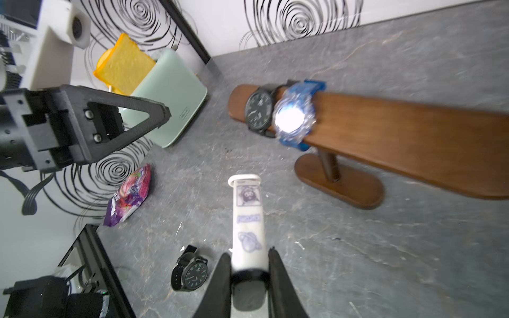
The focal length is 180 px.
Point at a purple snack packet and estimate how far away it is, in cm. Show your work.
Position in the image: (129, 195)
Endpoints: (119, 188), (140, 205)
Span in the image = sqrt((140 - 119)^2 + (205 - 188)^2) = 27 px
Physical span ≈ 7.2 cm
Depth = focal length * physical span / span in the image = 180 * 7.2 / 27 = 48.0 cm
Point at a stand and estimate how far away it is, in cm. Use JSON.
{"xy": [399, 129], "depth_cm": 12.4}
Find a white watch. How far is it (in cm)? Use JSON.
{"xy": [248, 215], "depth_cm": 8.6}
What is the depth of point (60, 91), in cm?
15.4
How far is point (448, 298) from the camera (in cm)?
17.3
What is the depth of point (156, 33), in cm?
63.1
